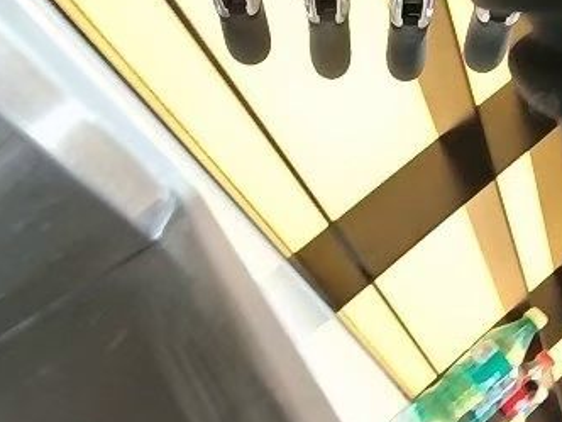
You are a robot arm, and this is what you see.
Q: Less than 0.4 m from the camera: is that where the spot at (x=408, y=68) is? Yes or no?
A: Yes
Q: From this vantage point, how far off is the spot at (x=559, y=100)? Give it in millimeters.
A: It's roughly 58 mm from the lens.
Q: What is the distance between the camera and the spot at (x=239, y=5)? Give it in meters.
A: Somewhere near 0.143 m.
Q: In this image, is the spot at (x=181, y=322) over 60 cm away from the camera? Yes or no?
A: No
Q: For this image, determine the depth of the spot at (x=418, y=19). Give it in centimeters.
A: Its depth is about 15.6 cm.
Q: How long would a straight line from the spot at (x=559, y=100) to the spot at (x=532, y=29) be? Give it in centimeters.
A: Around 0.9 cm.
